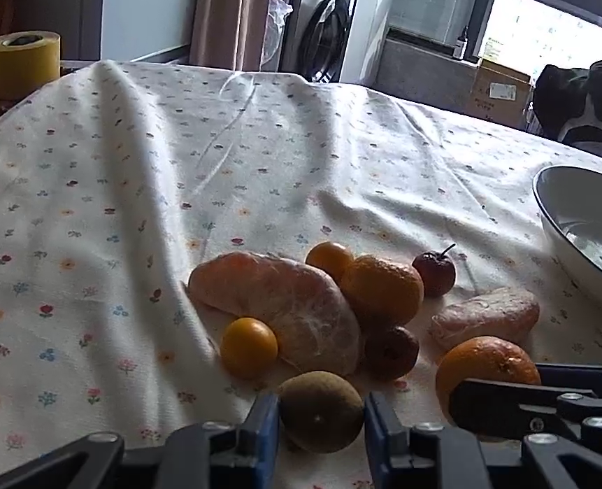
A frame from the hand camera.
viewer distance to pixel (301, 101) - 49 cm
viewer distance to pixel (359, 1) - 208 cm
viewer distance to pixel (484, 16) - 249 cm
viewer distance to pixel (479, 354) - 18 cm
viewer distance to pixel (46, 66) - 43 cm
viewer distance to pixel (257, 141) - 40 cm
